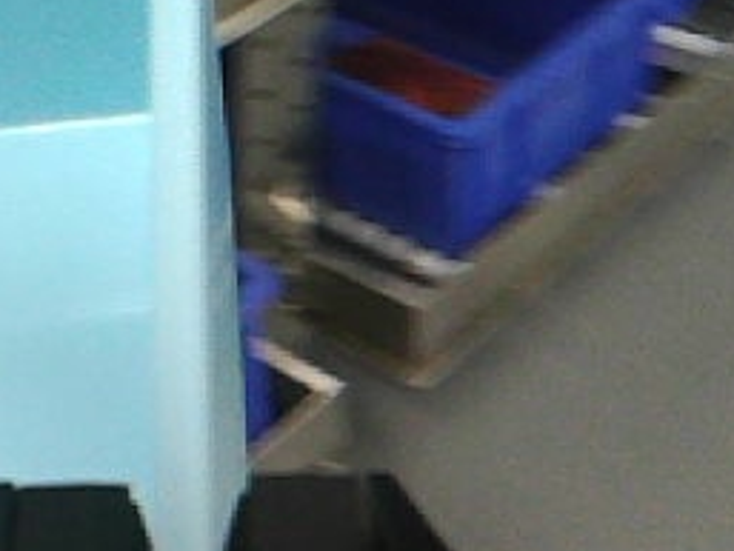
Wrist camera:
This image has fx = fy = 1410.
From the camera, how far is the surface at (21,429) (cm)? 20.0 cm
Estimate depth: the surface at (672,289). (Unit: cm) 122.6 cm
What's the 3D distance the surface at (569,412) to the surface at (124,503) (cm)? 118.2 cm
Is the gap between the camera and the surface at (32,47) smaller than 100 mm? no
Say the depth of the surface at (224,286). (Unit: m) 0.144 m
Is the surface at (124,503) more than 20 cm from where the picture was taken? no
